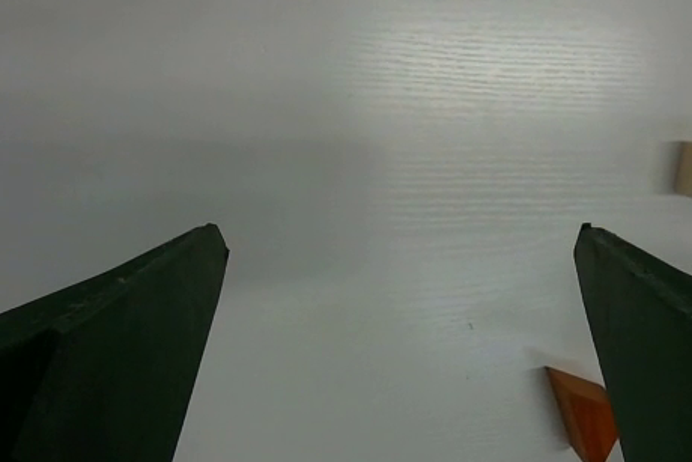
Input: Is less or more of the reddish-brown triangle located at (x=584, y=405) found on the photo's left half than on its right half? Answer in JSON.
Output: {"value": "less"}
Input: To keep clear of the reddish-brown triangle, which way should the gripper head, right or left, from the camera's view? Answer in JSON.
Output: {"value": "left"}
